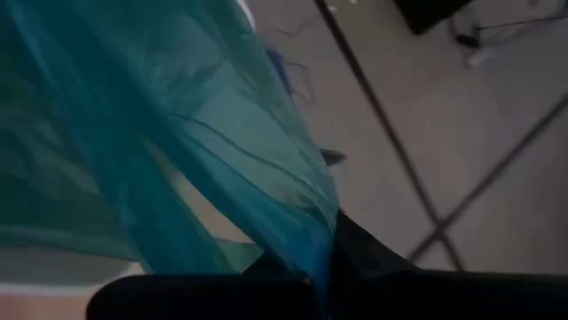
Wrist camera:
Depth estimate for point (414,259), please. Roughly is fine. 155 centimeters
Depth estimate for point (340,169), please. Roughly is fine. 147 centimeters
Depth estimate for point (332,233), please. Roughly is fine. 8 centimeters
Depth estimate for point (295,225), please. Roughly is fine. 8 centimeters
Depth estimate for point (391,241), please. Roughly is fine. 152 centimeters
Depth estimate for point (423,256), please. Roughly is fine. 158 centimeters
